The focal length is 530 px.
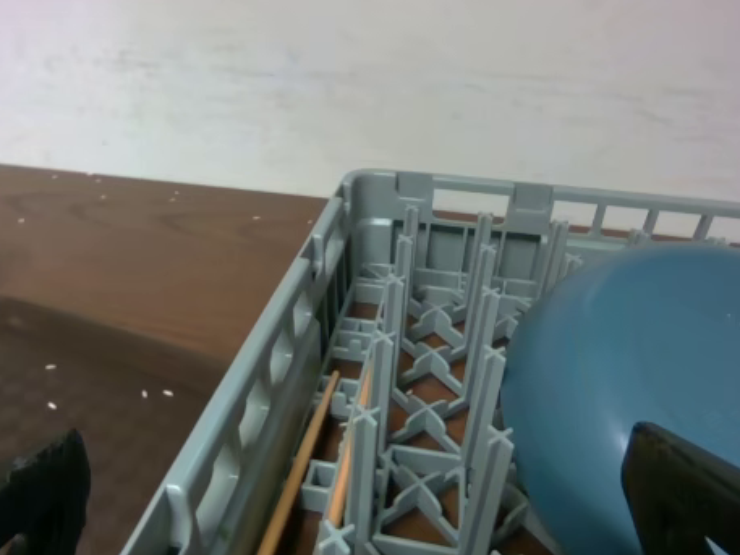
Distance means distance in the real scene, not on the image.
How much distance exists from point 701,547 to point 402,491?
0.217 metres

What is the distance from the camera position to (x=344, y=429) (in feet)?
1.034

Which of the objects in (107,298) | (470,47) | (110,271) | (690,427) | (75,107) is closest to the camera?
(690,427)

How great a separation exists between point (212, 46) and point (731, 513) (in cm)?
61.9

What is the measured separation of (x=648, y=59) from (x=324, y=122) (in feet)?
1.084

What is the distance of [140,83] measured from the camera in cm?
60.7

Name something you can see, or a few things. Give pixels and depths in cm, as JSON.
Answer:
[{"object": "chopsticks", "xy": [305, 460], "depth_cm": 27.9}]

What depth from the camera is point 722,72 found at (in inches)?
19.76

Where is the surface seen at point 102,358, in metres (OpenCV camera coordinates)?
(-0.187, 0.057, 0.361)

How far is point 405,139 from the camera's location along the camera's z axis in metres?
0.585

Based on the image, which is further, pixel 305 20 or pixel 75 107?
pixel 75 107

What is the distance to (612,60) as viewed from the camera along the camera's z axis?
513 millimetres

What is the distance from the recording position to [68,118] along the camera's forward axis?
0.646m

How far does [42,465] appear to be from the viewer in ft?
0.256

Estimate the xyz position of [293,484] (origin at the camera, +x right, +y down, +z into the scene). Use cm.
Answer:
(-3.9, 10.5, 26.5)

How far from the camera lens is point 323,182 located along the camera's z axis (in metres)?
0.626

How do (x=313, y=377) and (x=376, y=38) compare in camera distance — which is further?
(x=376, y=38)

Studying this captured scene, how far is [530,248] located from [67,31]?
56.9 centimetres
